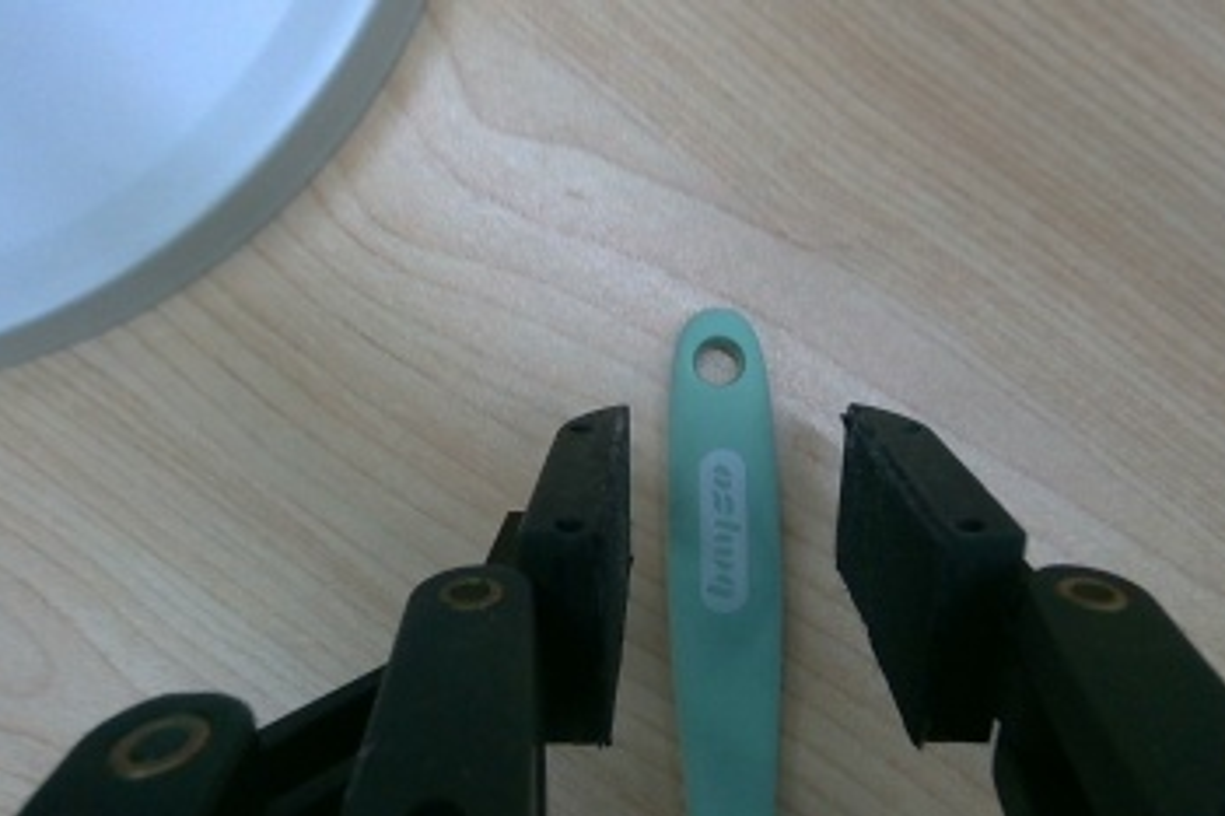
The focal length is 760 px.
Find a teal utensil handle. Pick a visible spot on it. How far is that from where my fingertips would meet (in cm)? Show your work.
Where the fingertips would meet: pixel (734, 464), depth ≈ 11.2 cm
Teal utensil handle: pixel (726, 527), depth ≈ 11.9 cm
Forward = object depth − fingertip depth = 11.9 − 11.2 = 0.7 cm
Right of the fingertips ≈ -0.1 cm
Down from the fingertips ≈ 1.0 cm
Straight-line distance = √(forward² + right² + down²) = √(0.7² + (-0.1)² + 1.0²) = 1.2 cm
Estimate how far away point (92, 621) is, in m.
0.126
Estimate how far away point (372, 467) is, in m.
0.127
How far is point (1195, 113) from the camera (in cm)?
12.6
